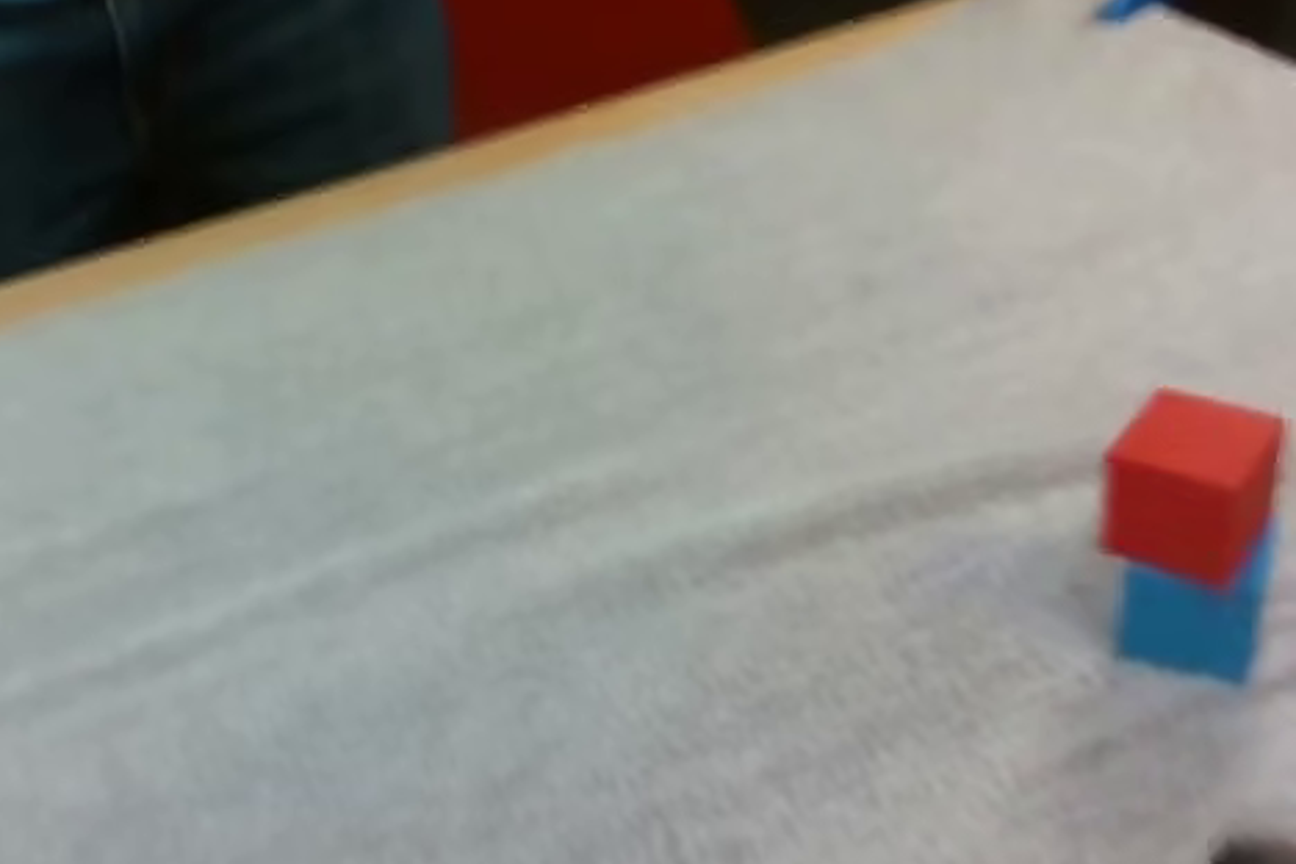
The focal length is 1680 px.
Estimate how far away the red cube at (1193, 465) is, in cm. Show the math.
Actual size: about 5.5 cm
Edges: (1167, 573), (1210, 401)
Size in pixels = sqrt((1210 - 1167)^2 + (573 - 401)^2) = 177 px
Distance from the camera = focal length * actual size / size in pixels = 1680 * 5.5 / 177 = 52.2 cm
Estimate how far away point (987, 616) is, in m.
0.557
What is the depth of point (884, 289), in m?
0.736
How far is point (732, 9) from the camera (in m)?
1.151
